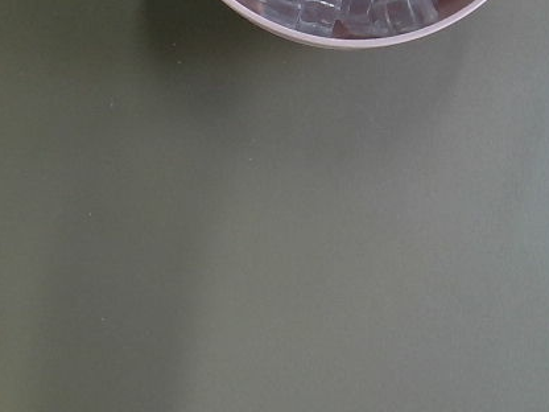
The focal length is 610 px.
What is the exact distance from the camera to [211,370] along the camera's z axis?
1.242ft

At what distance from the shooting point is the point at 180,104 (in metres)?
0.374

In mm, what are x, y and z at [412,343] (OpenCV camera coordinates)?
(85, 85, 379)

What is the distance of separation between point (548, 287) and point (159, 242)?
243 millimetres

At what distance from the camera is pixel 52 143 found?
1.228 ft

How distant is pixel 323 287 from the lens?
0.377m

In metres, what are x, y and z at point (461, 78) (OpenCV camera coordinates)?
(0.116, -0.079, 0.374)

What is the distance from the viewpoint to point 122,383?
1.243 feet

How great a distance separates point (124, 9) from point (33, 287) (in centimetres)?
17.8

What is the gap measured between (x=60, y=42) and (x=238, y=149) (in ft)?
0.415

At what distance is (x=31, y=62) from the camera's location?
37.3 cm

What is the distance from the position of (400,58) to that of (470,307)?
16.0 cm

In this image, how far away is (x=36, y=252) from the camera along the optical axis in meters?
0.376

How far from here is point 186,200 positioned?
1.232 feet

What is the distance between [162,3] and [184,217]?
132mm

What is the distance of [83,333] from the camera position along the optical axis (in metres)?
0.378

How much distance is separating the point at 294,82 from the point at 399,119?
0.069m

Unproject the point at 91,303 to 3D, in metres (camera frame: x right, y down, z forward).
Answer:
(-0.111, 0.059, 0.377)
